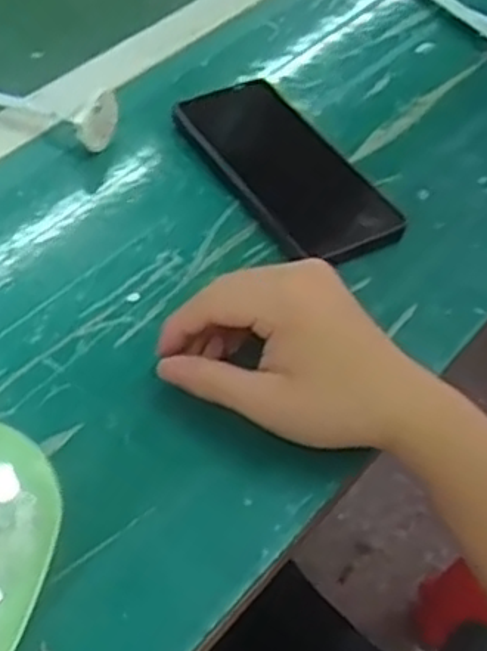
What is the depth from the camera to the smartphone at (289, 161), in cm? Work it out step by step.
Opposite edges: (201, 95), (364, 253)
Actual size parallel to the image plane ~ 14.5 cm
Apparent size = sqrt((364 - 201)**2 + (253 - 95)**2) = 227 px
Focal length ~ 870 px
Depth = focal length * actual size / apparent size = 870 * 14.5 / 227 = 55.6 cm
